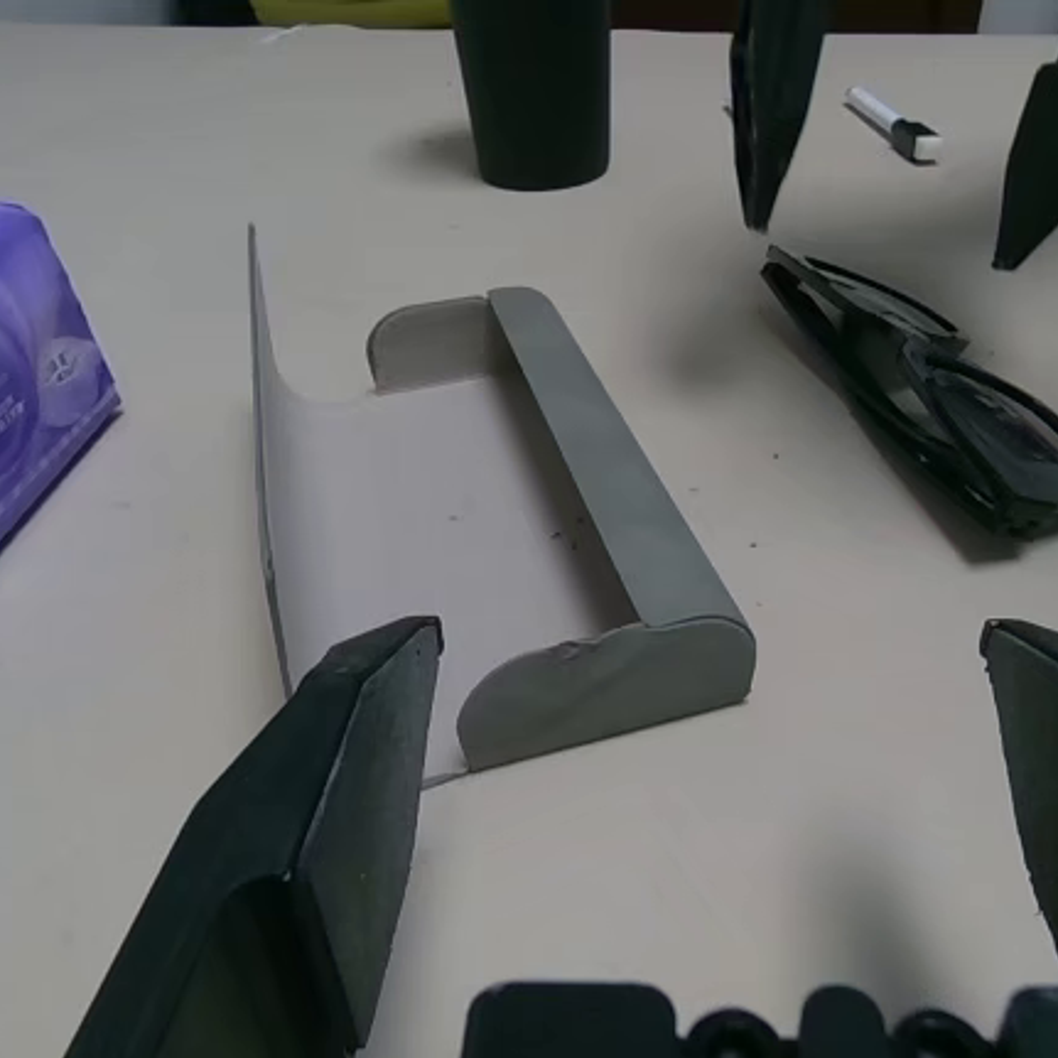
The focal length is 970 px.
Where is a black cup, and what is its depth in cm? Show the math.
Position in the image: (533, 89)
Edges: (465, 95), (610, 95)
Apparent span = 610 − 465 = 145 px
Physical span ≈ 6.2 cm
Distance from the camera = focal length × physical span / apparent span = 970 × 6.2 / 145 = 41.5 cm
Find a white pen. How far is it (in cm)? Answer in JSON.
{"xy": [892, 123], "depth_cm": 46.4}
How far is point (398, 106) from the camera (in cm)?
54.3
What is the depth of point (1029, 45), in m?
0.600
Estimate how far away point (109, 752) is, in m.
0.186
